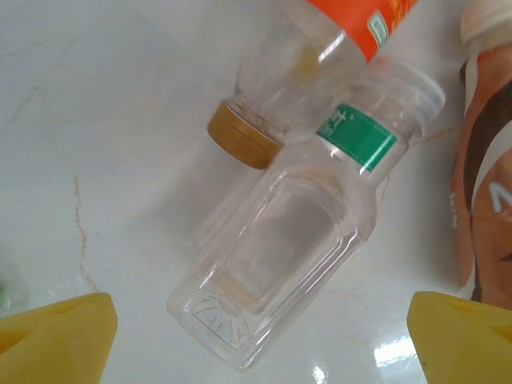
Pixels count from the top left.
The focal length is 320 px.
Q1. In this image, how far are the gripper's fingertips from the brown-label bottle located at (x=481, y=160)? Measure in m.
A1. 0.119 m.

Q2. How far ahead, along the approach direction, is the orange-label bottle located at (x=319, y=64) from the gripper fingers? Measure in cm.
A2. 8.2 cm.

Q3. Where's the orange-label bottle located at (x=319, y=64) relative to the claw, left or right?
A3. Right.

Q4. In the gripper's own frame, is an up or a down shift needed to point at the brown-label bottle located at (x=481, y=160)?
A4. Up.

